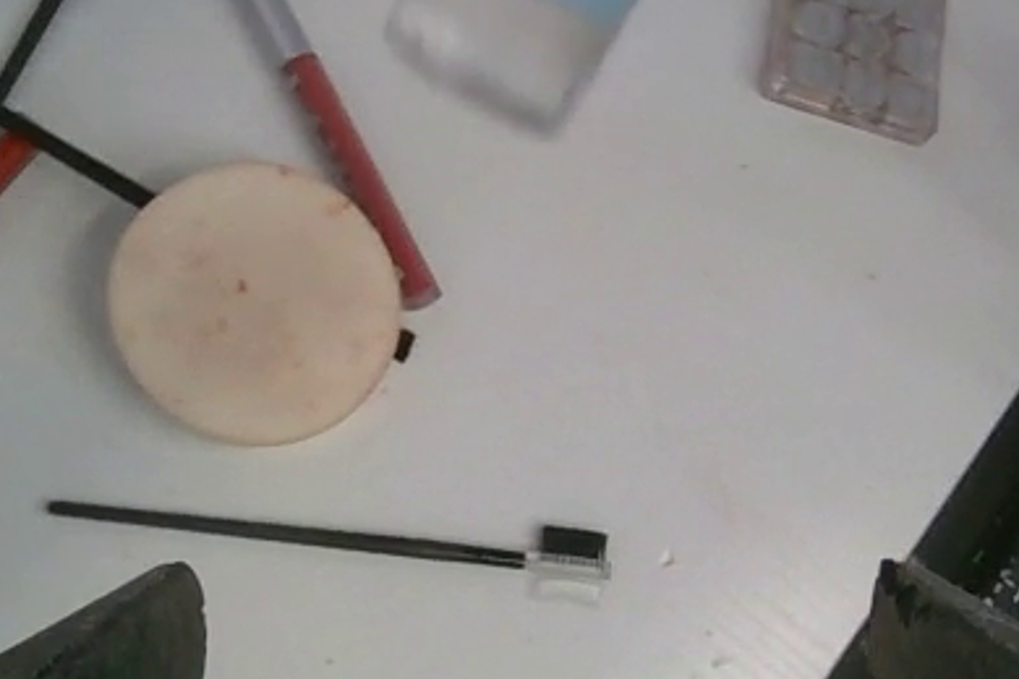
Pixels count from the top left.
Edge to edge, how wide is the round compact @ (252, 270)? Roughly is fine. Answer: About 9 centimeters
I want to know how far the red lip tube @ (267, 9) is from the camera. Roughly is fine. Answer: About 38 centimeters
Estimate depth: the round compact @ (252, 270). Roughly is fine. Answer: About 35 centimeters
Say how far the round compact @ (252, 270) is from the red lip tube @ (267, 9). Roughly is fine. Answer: About 10 centimeters
